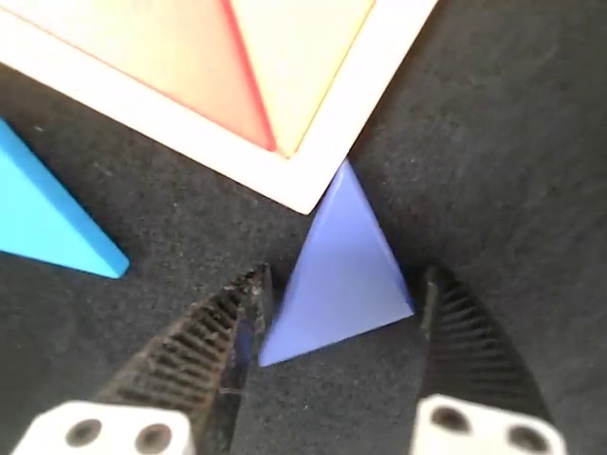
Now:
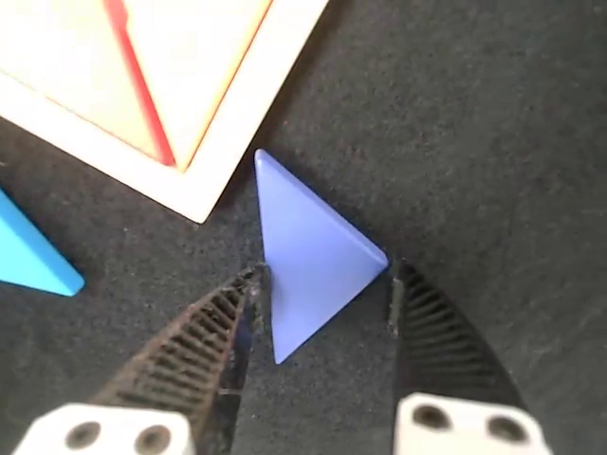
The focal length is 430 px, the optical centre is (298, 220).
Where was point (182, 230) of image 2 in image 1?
[239, 207]
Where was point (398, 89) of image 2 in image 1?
[502, 43]
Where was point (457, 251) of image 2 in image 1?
[550, 235]
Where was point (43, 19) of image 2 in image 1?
out of view
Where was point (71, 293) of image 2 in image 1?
[116, 275]
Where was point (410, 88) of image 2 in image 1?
[516, 42]
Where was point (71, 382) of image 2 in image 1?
[111, 368]
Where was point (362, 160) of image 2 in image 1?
[451, 128]
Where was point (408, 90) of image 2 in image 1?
[514, 44]
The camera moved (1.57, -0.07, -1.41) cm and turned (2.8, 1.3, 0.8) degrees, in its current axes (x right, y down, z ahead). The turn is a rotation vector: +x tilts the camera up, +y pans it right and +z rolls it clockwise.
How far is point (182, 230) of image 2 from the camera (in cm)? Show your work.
Same point in image 1: (239, 207)
Lens distortion: small
Corrected for the turn = (239, 207) rotated by (-2.8, -1.3, -0.8) degrees = (229, 229)
Disparity in x = 229 - 182 = 47 px
Pixels from centre = 229 - 298 = -69 px
Depth = (focal length * move right - pixels from centre * move ahead) / disparity = (430 * 1.57 - (-69) * (-1.41)) / 47 = (675.1 - 97.29) / 47 = 577.81 / 47 = 12.3 cm
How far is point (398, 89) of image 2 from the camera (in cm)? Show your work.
Same point in image 1: (502, 43)
Lens distortion: small
Corrected for the turn = (502, 43) rotated by (-2.8, -1.3, -0.8) degrees = (484, 66)
Disparity in x = 484 - 398 = 86 px
Pixels from centre = 484 - 298 = 186 px
Depth = (focal length * move right - pixels from centre * move ahead) / disparity = (430 * 1.57 - 186 * (-1.41)) / 86 = (675.1 - (-262.26)) / 86 = 937.36 / 86 = 10.9 cm
